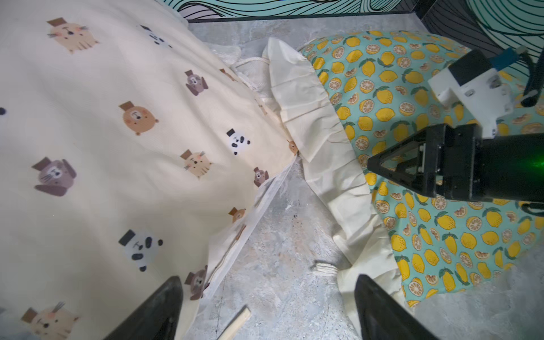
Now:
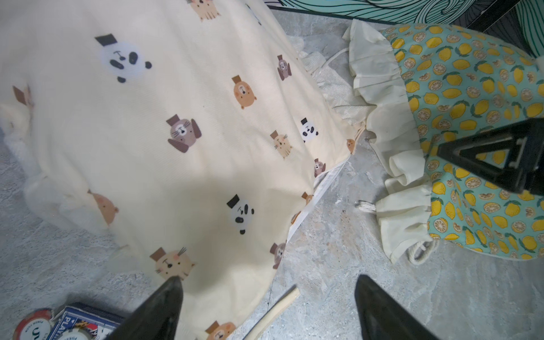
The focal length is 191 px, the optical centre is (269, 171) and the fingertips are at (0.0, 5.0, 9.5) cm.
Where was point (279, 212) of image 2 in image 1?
[195, 237]
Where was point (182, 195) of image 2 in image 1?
[58, 243]
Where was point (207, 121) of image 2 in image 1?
[85, 157]
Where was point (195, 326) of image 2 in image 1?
out of view
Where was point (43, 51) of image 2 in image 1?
out of view
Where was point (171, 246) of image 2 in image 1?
[44, 303]
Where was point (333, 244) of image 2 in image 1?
[286, 254]
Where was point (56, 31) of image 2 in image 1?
out of view
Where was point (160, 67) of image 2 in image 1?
[18, 111]
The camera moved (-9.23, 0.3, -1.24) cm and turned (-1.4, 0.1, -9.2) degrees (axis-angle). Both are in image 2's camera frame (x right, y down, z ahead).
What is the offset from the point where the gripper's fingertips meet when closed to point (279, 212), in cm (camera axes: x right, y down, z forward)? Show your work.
In image 1: (195, 237)
Lens distortion: small
Corrected for the turn = (195, 237) rotated by (1.4, -0.1, 9.2) degrees = (186, 219)
Shift in x = 186 - 279 = -93 px
Pixels from centre = 186 - 269 = -83 px
Depth = (focal length * move right - pixels from centre * move ahead) / shift = (191 * (-9.23) - (-83) * (-1.24)) / (-93) = (-1762.93 - 102.92) / (-93) = -1865.85 / (-93) = 20.1 cm
Right of the camera: about 1.0 cm
Down from the camera: about 4.0 cm
Offset = (right, down, depth) - fingertips = (1.0, 4.0, 20.1) - (0.0, 5.0, 9.5) = (1.0, -1.0, 10.6) cm
Is that point where the fingertips would close? no
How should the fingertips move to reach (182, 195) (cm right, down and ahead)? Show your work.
In image 1: (58, 243)
Lens distortion: small
Corrected for the turn = (58, 243) rotated by (1.4, -0.1, 9.2) degrees = (50, 203)
Shift in x = 50 - 182 = -132 px
Pixels from centre = 50 - 269 = -219 px
Depth = (focal length * move right - pixels from centre * move ahead) / shift = (191 * (-9.23) - (-219) * (-1.24)) / (-132) = (-1762.93 - 271.56) / (-132) = -2034.49 / (-132) = 15.4 cm
Right of the camera = (x - centre x) * depth / focal length = (182 - 269) * 15.4 / 191 = -7.0 cm
Down from the camera = (y - centre y) * depth / focal length = (195 - 171) * 15.4 / 191 = 1.9 cm
Offset = (right, down, depth) - fingertips = (-7.0, 1.9, 15.4) - (0.0, 5.0, 9.5) = (-7.0, -3.1, 5.9) cm
Is that point where the fingertips would close? no
